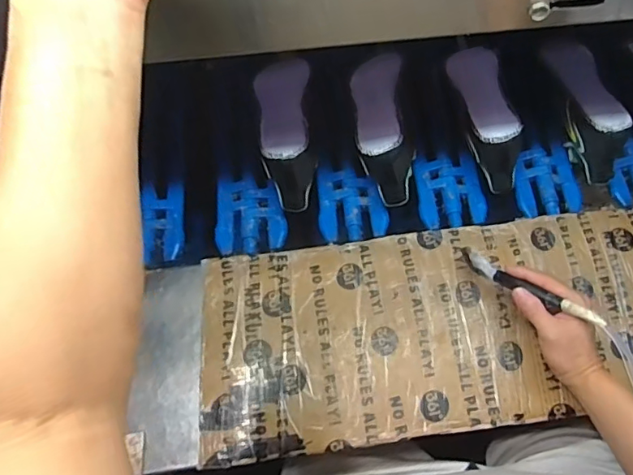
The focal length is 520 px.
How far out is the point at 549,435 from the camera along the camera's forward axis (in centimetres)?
67.8

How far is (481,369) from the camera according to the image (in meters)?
0.593

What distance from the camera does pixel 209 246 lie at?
2.474ft

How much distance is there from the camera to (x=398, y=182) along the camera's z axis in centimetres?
69.0

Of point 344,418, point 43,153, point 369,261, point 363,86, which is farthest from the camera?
point 363,86

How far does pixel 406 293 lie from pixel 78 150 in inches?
16.58

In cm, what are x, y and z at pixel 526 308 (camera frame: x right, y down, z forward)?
(23.1, 7.9, 54.3)

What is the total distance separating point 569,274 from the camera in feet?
2.033

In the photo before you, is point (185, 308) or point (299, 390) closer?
point (299, 390)

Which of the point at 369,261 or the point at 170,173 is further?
the point at 170,173

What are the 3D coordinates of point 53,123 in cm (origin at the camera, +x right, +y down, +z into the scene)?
(-13.4, -6.0, 30.4)

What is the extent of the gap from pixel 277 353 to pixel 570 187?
47.0cm

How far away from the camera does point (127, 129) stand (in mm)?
329

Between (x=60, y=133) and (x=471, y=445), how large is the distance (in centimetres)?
66.1

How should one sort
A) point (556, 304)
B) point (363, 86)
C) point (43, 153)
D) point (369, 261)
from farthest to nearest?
point (363, 86) > point (369, 261) > point (556, 304) > point (43, 153)

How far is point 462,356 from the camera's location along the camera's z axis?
601 mm

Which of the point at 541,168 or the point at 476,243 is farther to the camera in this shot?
the point at 541,168

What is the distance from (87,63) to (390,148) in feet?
1.319

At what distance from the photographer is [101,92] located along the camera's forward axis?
0.315 m

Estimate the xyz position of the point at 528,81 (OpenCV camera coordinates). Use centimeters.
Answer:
(32.6, -24.0, 75.5)

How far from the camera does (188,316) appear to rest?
67.6cm

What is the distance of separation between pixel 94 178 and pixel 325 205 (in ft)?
1.493

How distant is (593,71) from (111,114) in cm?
67.2
